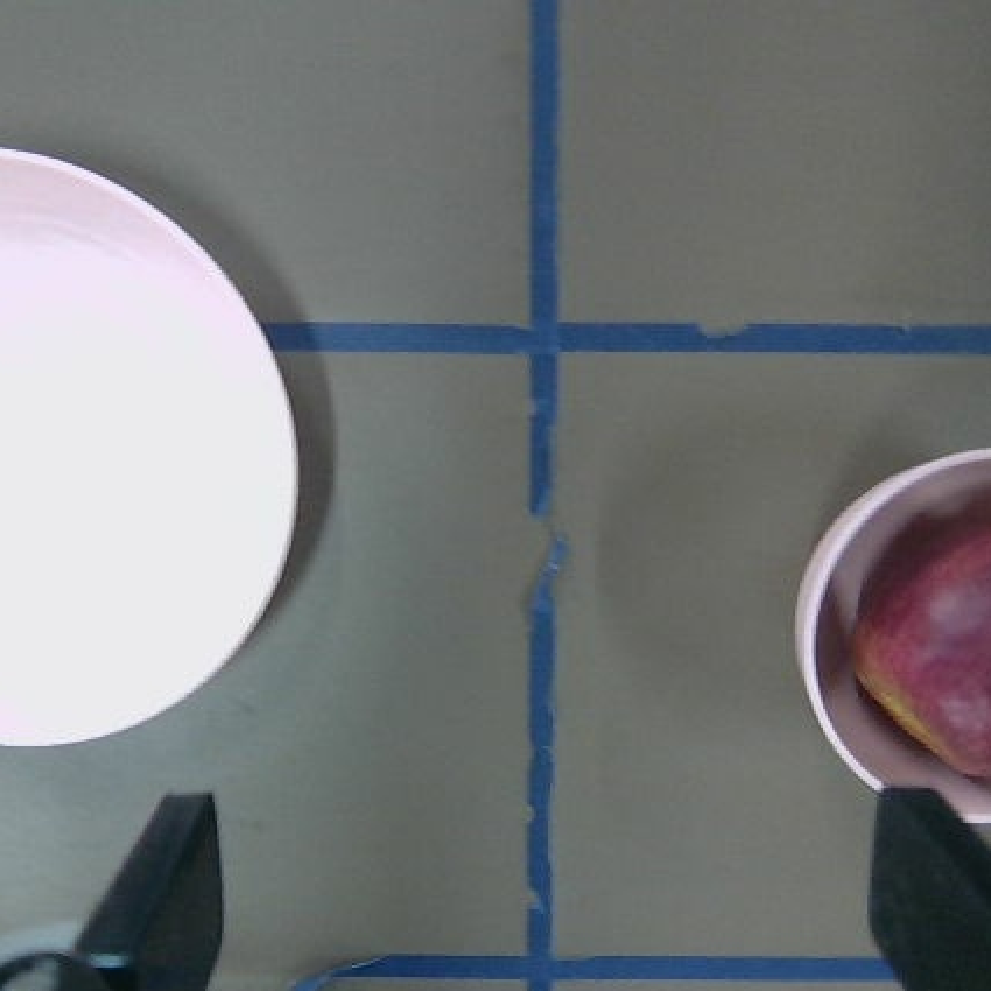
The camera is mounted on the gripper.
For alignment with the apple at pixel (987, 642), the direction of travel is right.
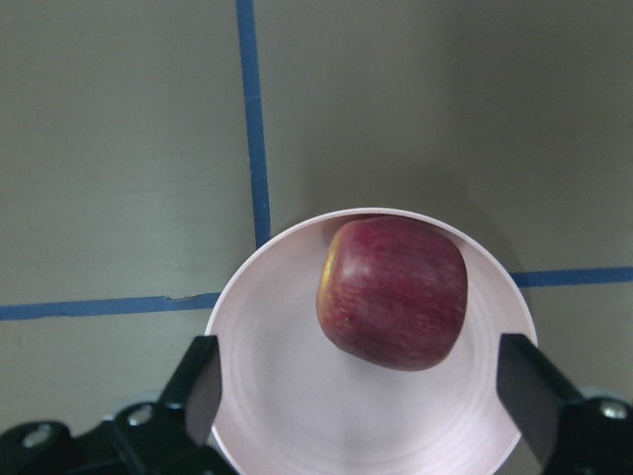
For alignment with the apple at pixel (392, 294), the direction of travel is right.
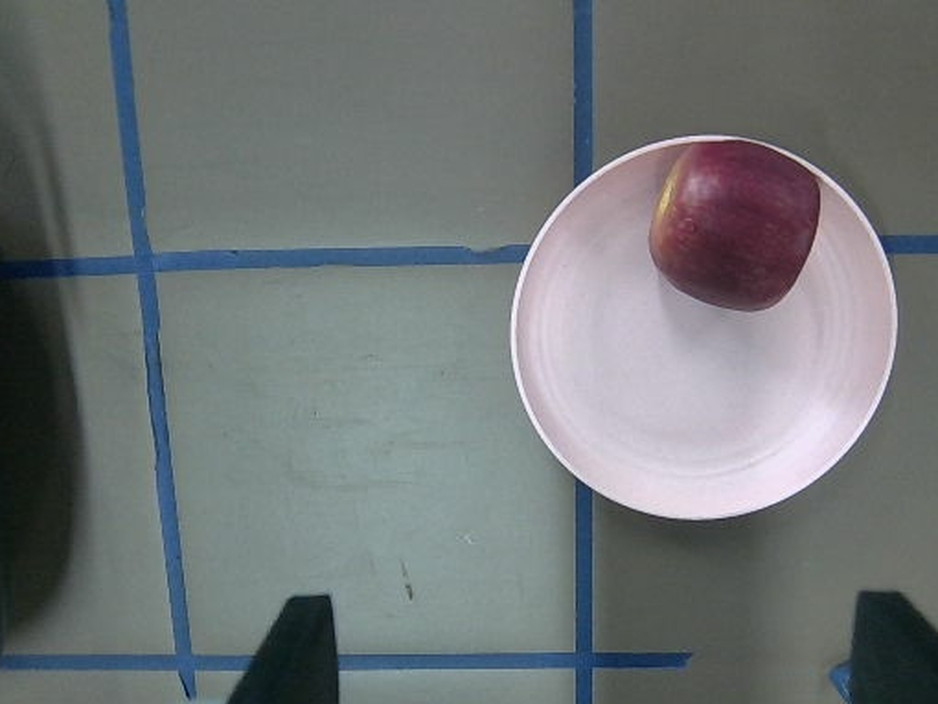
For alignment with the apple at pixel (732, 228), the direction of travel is right.
